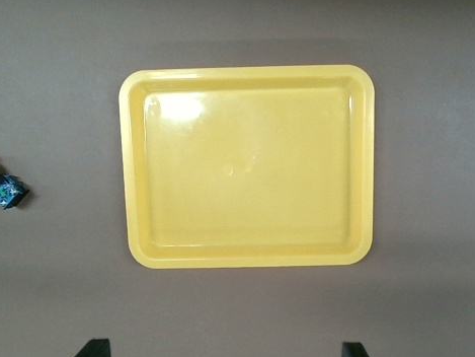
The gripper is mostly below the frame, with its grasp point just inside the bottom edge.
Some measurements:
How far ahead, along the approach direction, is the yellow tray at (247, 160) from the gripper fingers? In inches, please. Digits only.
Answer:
15.6
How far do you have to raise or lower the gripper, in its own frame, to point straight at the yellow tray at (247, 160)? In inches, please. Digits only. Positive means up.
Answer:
3.1
